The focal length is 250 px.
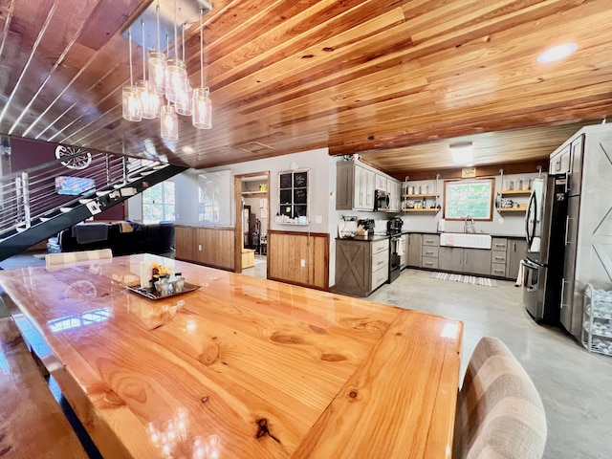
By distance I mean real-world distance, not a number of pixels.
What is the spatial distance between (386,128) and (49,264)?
151 inches

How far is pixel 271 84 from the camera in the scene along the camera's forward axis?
223cm

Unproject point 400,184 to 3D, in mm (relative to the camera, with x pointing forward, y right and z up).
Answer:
(6547, 2436, 1174)

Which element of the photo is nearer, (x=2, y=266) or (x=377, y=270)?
(x=377, y=270)

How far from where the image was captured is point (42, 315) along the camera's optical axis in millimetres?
1134

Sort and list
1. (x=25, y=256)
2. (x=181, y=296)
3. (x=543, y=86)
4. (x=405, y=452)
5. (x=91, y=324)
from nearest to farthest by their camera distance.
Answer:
(x=405, y=452), (x=91, y=324), (x=181, y=296), (x=543, y=86), (x=25, y=256)

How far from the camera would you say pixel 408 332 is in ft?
3.32

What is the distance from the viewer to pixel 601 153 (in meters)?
2.50

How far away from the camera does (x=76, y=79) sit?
7.26 ft

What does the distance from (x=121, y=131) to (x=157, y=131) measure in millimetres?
499

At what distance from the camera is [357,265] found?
410cm

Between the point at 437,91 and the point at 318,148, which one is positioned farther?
the point at 318,148

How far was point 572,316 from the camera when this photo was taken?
2.68 metres

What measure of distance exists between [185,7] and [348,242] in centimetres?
345

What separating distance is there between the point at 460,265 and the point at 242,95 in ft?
18.1

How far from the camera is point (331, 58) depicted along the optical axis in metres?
1.85

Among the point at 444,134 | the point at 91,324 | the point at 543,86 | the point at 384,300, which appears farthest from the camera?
the point at 384,300

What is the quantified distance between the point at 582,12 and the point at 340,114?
1.86 metres

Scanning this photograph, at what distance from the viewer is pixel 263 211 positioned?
8.81 m

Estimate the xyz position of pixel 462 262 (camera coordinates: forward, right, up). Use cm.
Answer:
(556, 343, -72)

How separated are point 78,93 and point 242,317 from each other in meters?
2.90

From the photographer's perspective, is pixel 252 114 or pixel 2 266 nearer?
pixel 252 114

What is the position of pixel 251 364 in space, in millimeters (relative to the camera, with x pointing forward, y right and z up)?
(782, -170, -418)
